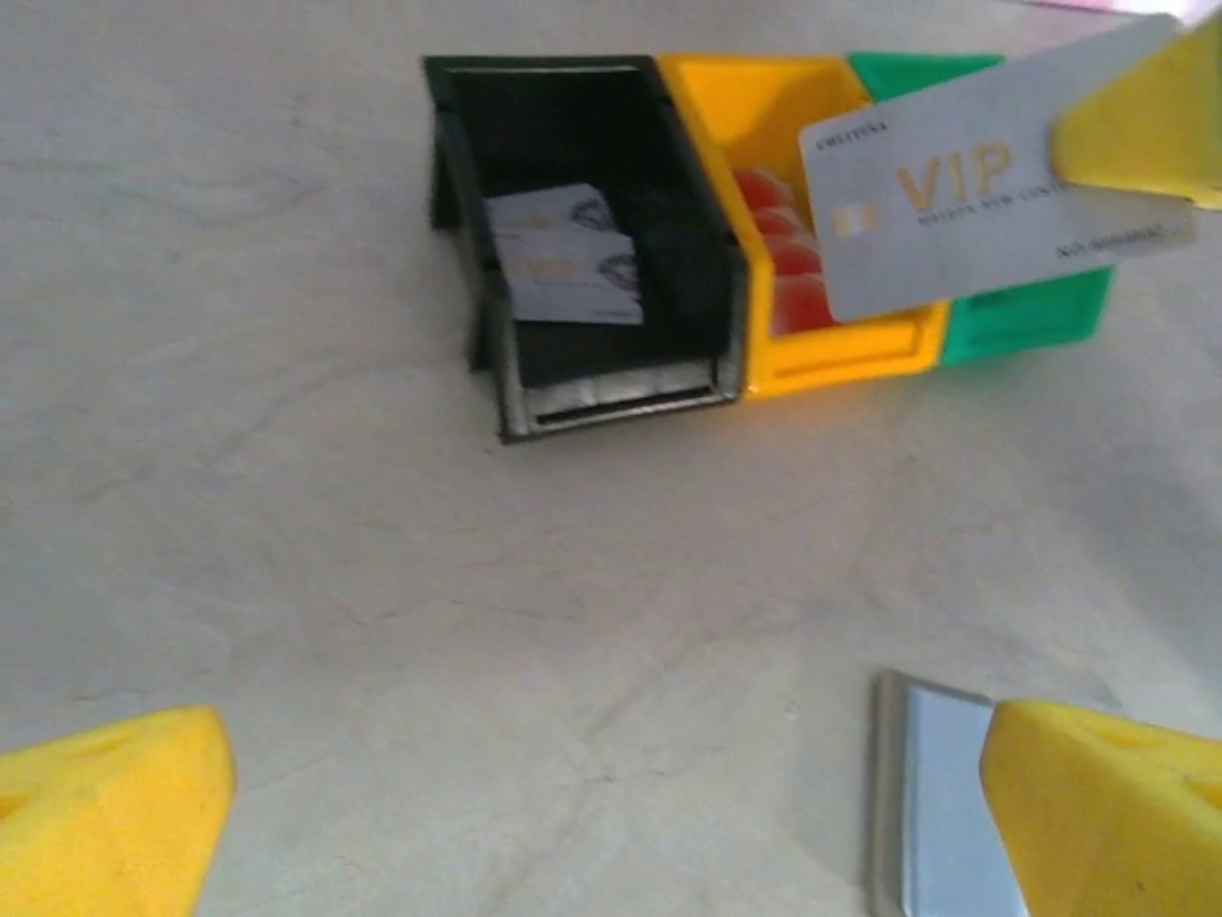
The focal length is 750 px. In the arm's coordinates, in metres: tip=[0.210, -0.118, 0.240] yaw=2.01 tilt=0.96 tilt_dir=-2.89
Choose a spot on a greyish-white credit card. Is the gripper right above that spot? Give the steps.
Greyish-white credit card: pixel (940, 201)
Going straight down, the gripper lands at: (455, 818)
Offset right in the image ≈ 0.097 m
Offset up in the image ≈ 0.139 m
Image right, in the arm's axes = (cos(yaw), sin(yaw)) = (cos(2.01), sin(2.01)) = (-0.425, 0.905)
Image up, in the arm's axes = (-sin(yaw), cos(yaw)) = (-0.905, -0.425)
Move = offset right * image right + offset up * image up = 0.097 * (-0.425, 0.905) + 0.139 * (-0.905, -0.425) = (-0.167, 0.029) m
Target = tip + move = (0.210, -0.118) + (-0.167, 0.029) = (0.043, -0.089) m
Length of the move = sqrt((-0.167)^2 + 0.029^2) = 0.169 m
Lined up (within 0.02 m)? 0.169 >= 0.02, so no
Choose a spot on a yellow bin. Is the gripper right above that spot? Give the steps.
Yellow bin: pixel (745, 106)
Going straight down, the gripper lands at: (455, 818)
Offset right in the image ≈ 0.130 m
Offset up in the image ≈ 0.366 m
Image right, in the arm's axes = (cos(yaw), sin(yaw)) = (cos(2.01), sin(2.01)) = (-0.425, 0.905)
Image up, in the arm's axes = (-sin(yaw), cos(yaw)) = (-0.905, -0.425)
Move = offset right * image right + offset up * image up = 0.130 * (-0.425, 0.905) + 0.366 * (-0.905, -0.425) = (-0.386, -0.038) m
Target = tip + move = (0.210, -0.118) + (-0.386, -0.038) = (-0.176, -0.156) m
Length of the move = sqrt((-0.386)^2 + (-0.038)^2) = 0.388 m
Lined up (within 0.02 m)? 0.388 >= 0.02, so no
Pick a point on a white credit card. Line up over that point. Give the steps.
White credit card: pixel (566, 276)
Going straight down, the gripper lands at: (455, 818)
Offset right in the image ≈ 0.037 m
Offset up in the image ≈ 0.261 m
Image right, in the arm's axes = (cos(yaw), sin(yaw)) = (cos(2.01), sin(2.01)) = (-0.425, 0.905)
Image up, in the arm's axes = (-sin(yaw), cos(yaw)) = (-0.905, -0.425)
Move = offset right * image right + offset up * image up = 0.037 * (-0.425, 0.905) + 0.261 * (-0.905, -0.425) = (-0.252, -0.077) m
Target = tip + move = (0.210, -0.118) + (-0.252, -0.077) = (-0.042, -0.195) m
Length of the move = sqrt((-0.252)^2 + (-0.077)^2) = 0.264 m
Lined up already (within 0.02 m)? 0.264 >= 0.02, so no
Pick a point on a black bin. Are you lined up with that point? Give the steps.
Black bin: pixel (520, 123)
Going straight down, the gripper lands at: (455, 818)
Offset right in the image ≈ 0.002 m
Offset up in the image ≈ 0.325 m
Image right, in the arm's axes = (cos(yaw), sin(yaw)) = (cos(2.01), sin(2.01)) = (-0.425, 0.905)
Image up, in the arm's axes = (-sin(yaw), cos(yaw)) = (-0.905, -0.425)
Move = offset right * image right + offset up * image up = 0.002 * (-0.425, 0.905) + 0.325 * (-0.905, -0.425) = (-0.295, -0.136) m
Target = tip + move = (0.210, -0.118) + (-0.295, -0.136) = (-0.085, -0.254) m
Length of the move = sqrt((-0.295)^2 + (-0.136)^2) = 0.325 m
Lined up (within 0.02 m)? 0.325 >= 0.02, so no
